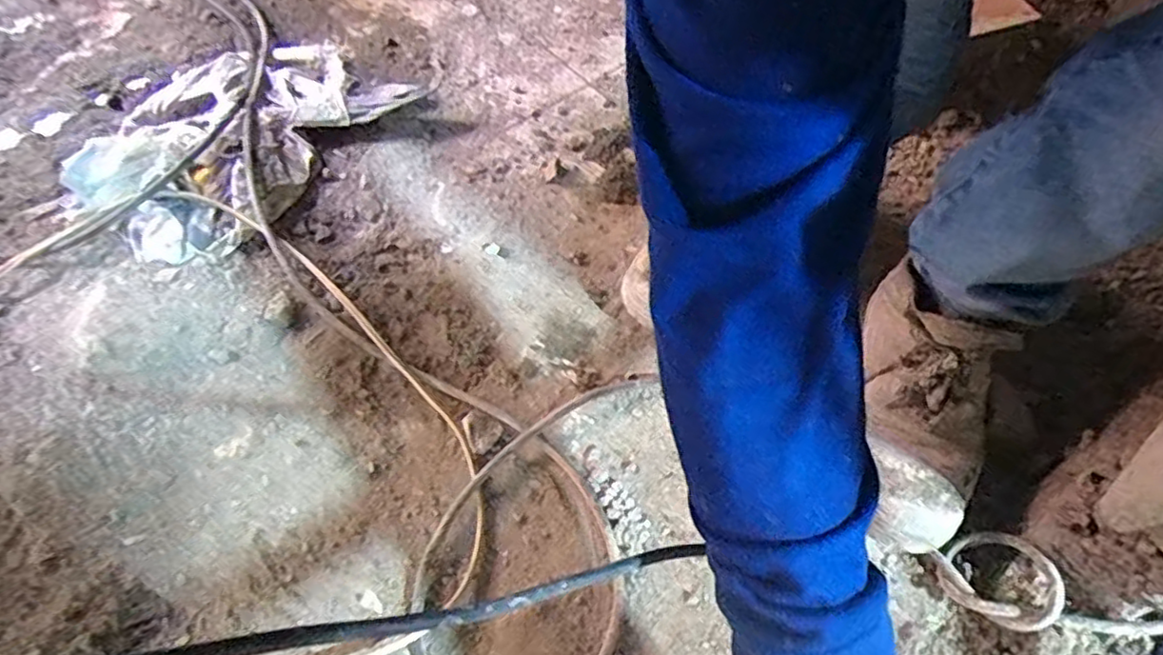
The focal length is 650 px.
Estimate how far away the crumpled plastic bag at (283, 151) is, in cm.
75.1
